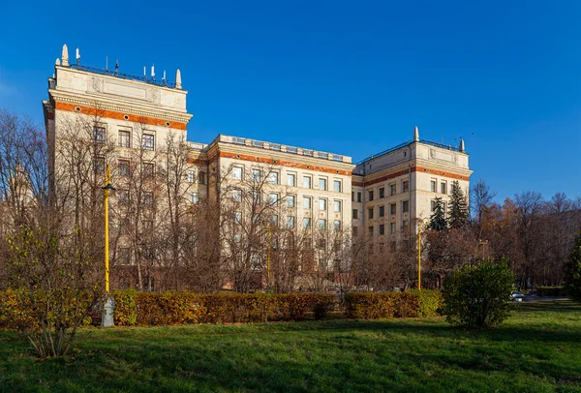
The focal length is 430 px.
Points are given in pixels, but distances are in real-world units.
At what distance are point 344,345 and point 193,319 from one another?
268 inches

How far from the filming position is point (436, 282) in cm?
4050

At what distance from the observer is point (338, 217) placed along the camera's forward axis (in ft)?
179

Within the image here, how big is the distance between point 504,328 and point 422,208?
4130cm

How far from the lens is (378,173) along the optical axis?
60188mm

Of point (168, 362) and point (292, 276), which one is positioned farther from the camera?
point (292, 276)

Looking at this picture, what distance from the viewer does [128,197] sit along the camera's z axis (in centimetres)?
2723

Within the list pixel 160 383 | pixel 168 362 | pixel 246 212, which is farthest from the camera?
pixel 246 212

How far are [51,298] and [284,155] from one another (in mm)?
43225

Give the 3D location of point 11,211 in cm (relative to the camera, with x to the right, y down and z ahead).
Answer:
(-1515, 81, 2316)

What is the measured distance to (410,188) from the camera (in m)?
54.5

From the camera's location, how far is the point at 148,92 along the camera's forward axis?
136 ft

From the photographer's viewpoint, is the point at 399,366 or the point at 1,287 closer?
the point at 399,366

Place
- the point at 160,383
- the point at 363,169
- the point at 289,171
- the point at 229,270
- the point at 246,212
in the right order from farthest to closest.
the point at 363,169
the point at 289,171
the point at 246,212
the point at 229,270
the point at 160,383

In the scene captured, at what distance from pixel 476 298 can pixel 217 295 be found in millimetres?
9065

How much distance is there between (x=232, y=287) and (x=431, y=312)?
10856mm

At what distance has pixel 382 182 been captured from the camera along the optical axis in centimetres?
5981

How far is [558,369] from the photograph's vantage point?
879cm

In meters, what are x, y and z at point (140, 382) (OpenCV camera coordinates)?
(-2.52, 3.13, 7.18)

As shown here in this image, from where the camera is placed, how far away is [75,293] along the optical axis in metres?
8.81

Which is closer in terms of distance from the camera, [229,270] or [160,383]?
[160,383]

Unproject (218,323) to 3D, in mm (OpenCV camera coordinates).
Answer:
(-2635, 4651, 15594)

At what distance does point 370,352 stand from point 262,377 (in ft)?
10.3
